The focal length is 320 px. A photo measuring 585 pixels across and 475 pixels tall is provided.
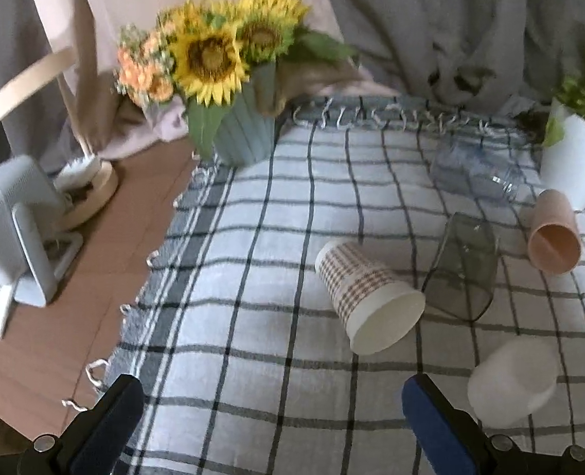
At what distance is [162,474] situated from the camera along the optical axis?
19.9 cm

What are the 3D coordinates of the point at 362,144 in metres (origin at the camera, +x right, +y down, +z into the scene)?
(0.116, -0.156, 0.504)

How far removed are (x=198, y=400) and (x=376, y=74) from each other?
2.014 ft

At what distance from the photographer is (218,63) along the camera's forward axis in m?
0.312

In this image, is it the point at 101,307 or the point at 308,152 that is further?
the point at 308,152

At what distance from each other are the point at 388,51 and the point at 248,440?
0.614m

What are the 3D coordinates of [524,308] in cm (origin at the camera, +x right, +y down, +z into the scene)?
(25.6, 6.4, 27.2)

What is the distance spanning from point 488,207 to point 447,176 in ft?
0.239

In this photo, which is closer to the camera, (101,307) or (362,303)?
(362,303)

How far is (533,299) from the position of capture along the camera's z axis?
27.7 cm

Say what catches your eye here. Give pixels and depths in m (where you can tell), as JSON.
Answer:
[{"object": "wooden stand", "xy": [86, 185], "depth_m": 0.481}, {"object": "smoky clear cup", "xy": [462, 267]}, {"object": "patterned paper cup", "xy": [367, 298], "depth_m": 0.234}, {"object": "pink cup", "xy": [553, 236]}]

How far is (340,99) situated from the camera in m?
0.539

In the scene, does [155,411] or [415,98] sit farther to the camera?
[415,98]

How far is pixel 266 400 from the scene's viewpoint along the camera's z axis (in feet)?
0.802

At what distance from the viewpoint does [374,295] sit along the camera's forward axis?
23.2 centimetres

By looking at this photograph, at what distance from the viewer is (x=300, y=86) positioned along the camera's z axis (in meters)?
0.537

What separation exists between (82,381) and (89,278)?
0.158m

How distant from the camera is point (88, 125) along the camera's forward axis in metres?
0.563
